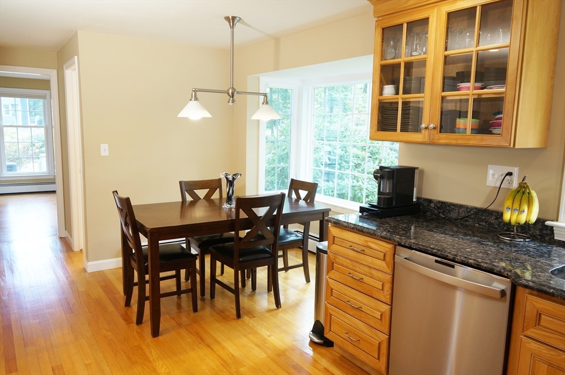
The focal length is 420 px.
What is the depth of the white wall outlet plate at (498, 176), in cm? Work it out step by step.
Opposite edges: (486, 175), (517, 178)
Real size ~ 16.6 cm
Size in the image = sqrt((517 - 486)**2 + (178 - 175)**2) = 31 px
Depth = focal length * real size / size in the image = 420 * 16.6 / 31 = 224.9 cm
